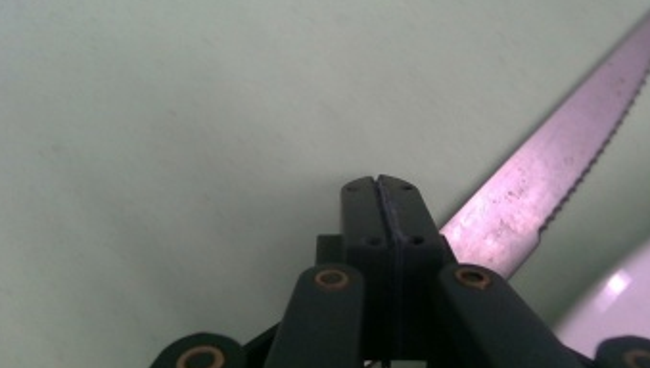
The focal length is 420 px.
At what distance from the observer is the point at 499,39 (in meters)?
0.11

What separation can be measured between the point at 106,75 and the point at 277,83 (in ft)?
0.17

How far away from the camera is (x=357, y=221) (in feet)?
0.27

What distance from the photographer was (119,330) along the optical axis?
4.59 inches

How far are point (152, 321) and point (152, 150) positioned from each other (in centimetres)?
4.8

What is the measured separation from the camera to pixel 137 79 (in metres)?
0.12

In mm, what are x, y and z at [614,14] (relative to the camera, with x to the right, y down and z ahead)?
(77, -45, 108)

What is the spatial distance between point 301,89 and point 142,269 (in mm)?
67

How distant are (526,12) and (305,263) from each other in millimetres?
90

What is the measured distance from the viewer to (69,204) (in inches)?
4.75

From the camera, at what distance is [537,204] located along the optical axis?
0.11m

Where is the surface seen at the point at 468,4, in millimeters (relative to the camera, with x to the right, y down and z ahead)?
(39, -49, 112)

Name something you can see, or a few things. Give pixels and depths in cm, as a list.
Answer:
- serrated knife (564, 160): 10.6 cm

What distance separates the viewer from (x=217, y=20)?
12.0cm

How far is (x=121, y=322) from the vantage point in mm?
117
